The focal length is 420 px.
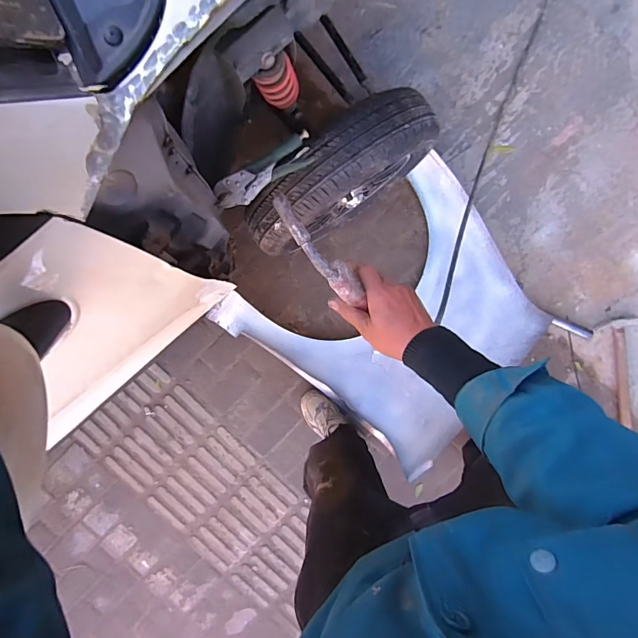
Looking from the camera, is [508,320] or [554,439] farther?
[508,320]

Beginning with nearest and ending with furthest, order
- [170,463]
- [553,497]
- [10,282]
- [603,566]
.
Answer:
[603,566] < [553,497] < [10,282] < [170,463]

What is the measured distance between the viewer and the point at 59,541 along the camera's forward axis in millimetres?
1429

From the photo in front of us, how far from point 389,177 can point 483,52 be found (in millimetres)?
475

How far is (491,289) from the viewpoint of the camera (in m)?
1.291

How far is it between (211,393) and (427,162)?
3.339 ft

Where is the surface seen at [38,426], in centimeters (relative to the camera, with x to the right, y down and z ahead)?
(-23.8, 9.2, 35.3)

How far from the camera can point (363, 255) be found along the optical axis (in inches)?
53.33

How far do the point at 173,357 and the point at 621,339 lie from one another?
4.760 ft

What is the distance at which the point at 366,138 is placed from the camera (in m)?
0.821

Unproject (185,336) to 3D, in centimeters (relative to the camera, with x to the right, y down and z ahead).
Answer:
(-44.2, 5.8, 137.6)

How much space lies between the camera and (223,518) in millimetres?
1437

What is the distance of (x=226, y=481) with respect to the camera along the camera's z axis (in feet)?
4.679

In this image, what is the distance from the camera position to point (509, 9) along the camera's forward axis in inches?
46.57

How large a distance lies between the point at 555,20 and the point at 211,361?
4.749 feet

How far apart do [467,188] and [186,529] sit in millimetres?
1480

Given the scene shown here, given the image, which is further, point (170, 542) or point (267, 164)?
point (170, 542)

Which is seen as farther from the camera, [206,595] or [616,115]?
[206,595]

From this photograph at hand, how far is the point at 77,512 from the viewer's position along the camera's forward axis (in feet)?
4.720

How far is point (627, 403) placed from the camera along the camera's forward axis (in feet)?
4.472

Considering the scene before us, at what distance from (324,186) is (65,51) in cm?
52.8

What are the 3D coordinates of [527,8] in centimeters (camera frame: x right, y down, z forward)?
(59.1, -87.6, 117.5)

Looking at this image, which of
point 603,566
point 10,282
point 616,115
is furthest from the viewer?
point 616,115
